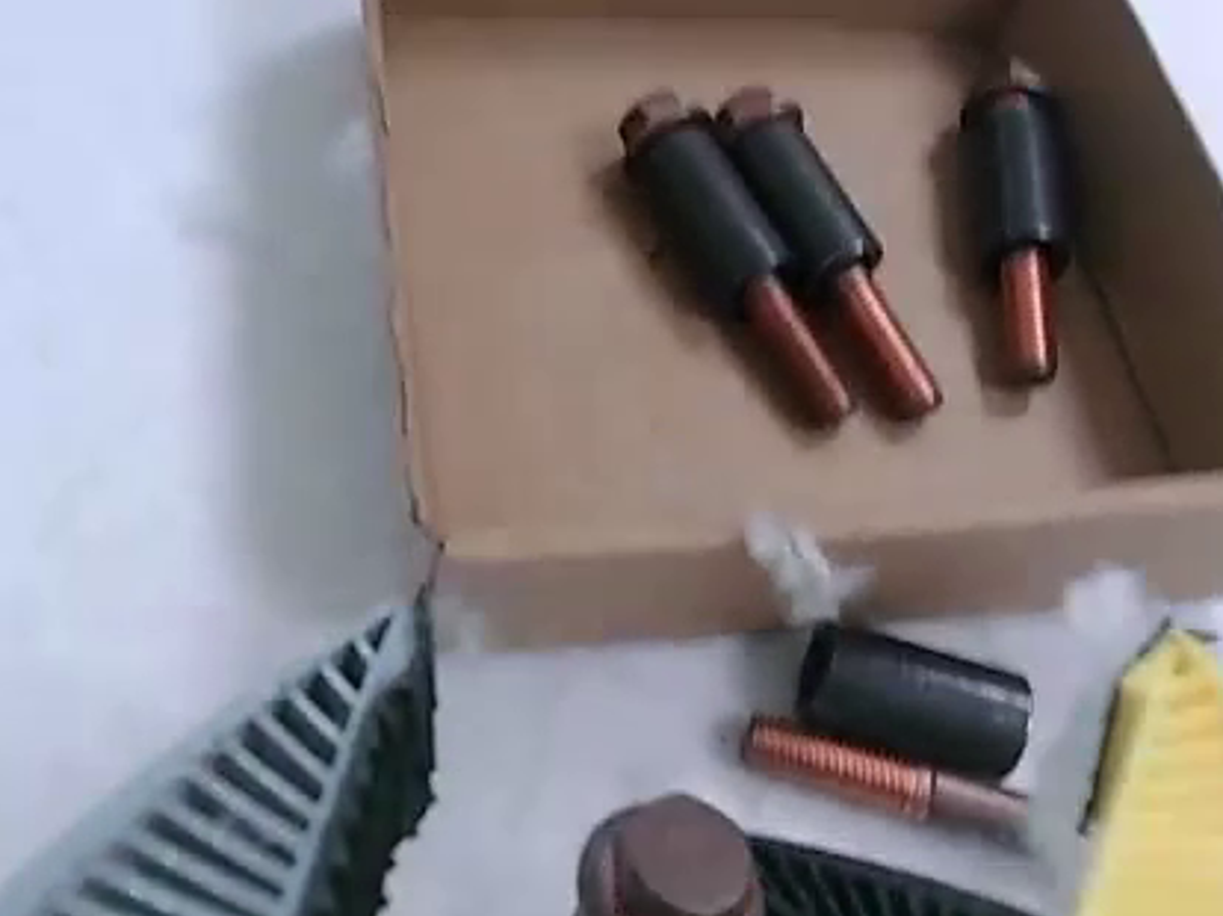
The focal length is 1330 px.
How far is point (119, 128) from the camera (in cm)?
27.8
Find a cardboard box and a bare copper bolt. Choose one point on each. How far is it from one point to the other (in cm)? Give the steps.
Cardboard box: pixel (598, 444), depth: about 24.8 cm
Bare copper bolt: pixel (899, 784), depth: about 21.3 cm
Offset across the image: about 6.9 cm
Depth offset = 24.8 - 21.3 = 3.5 cm
Total distance = sqrt(offset across the image^2 + depth offset^2) = sqrt(6.9^2 + 3.5^2) = 7.7 cm
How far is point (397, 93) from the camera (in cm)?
29.0
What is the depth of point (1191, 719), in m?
0.108
